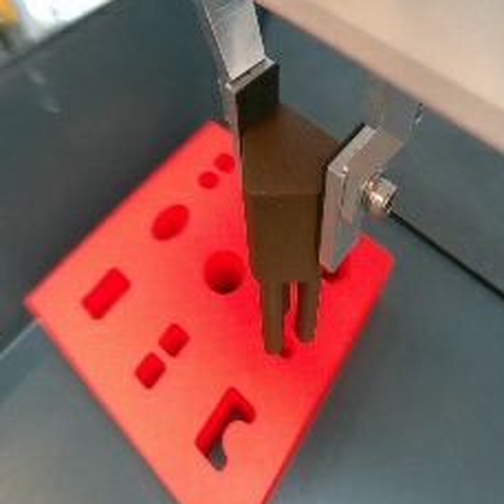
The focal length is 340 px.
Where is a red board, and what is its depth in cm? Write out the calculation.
Pixel: (155, 311)
Edge pixels: (114, 214), (313, 413)
Size in pixels = √((313 - 114)² + (413 - 214)²) = 281 px
Real size ≈ 22.7 cm
Distance from the camera = focal length · real size / size in pixels = 340 · 22.7 / 281 = 27.5 cm
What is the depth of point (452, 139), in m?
0.360
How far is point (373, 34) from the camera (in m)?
0.073
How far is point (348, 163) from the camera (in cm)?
10.6
